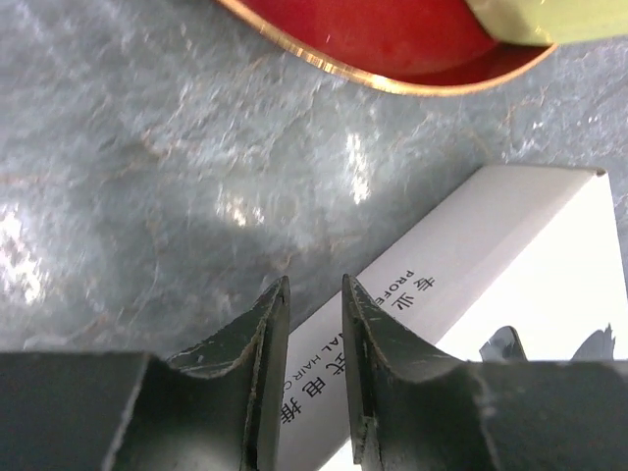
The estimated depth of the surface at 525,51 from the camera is 7 inches.
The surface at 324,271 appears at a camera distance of 7 inches.
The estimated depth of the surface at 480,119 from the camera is 8 inches.
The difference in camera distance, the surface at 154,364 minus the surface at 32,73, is -3 inches.
